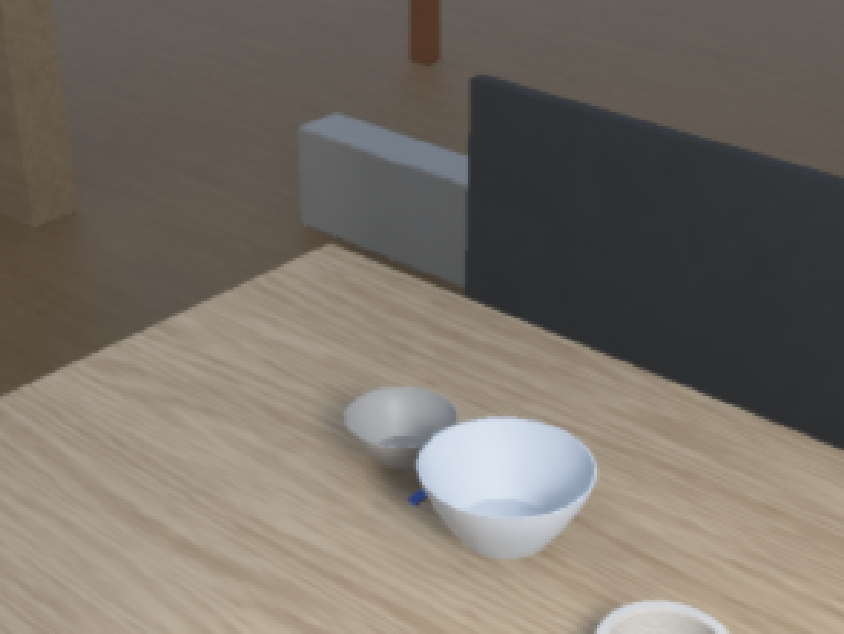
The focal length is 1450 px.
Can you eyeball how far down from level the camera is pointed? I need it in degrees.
29
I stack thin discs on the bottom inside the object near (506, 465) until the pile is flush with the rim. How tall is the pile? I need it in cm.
6
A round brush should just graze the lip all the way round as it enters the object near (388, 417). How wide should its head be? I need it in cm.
9
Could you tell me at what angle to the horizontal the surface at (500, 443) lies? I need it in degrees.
66
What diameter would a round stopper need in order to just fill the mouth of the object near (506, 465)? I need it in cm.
13
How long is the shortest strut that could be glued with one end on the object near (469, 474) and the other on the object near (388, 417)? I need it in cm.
2
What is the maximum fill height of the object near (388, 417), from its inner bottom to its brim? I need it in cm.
3
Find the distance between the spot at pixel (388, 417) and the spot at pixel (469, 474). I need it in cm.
11
